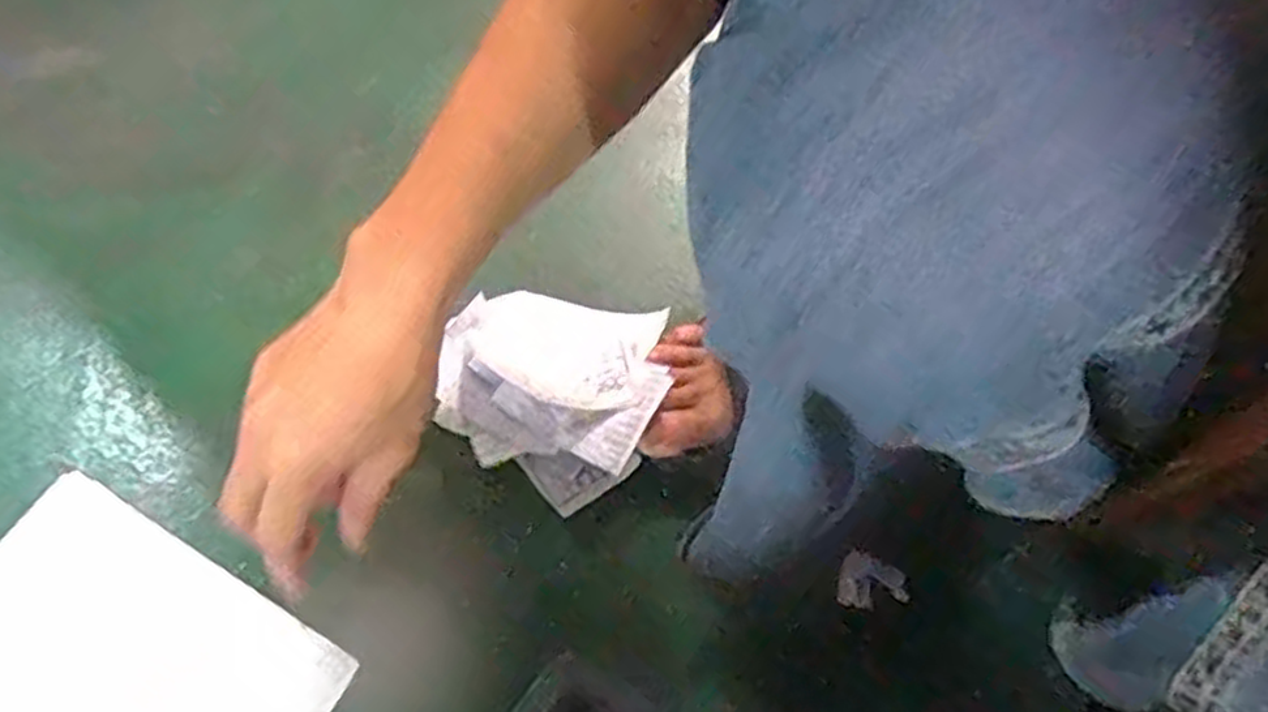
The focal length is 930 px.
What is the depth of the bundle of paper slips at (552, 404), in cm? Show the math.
Edge pixels: (436, 386), (671, 386)
Physical span ≈ 14.0 cm
Span in the image = 671 − 436 = 235 px
Distance = focal length × physical span ÷ span in the image = 930 × 14.0 ÷ 235 = 55.4 cm
